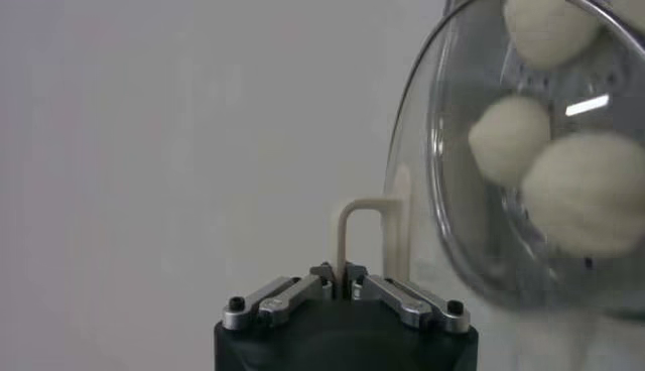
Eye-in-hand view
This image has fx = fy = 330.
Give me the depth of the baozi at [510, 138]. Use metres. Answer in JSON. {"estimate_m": 0.269}
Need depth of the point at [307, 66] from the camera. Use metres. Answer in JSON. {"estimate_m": 0.521}
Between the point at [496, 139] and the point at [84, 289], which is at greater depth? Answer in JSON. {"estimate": "point at [84, 289]"}
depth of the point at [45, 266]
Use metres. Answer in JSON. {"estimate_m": 0.500}
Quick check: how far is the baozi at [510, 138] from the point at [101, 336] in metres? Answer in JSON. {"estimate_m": 0.591}
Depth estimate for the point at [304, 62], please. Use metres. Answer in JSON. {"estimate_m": 0.521}
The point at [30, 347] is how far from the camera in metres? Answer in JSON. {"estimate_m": 0.486}
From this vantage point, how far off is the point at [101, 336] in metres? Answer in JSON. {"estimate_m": 0.487}
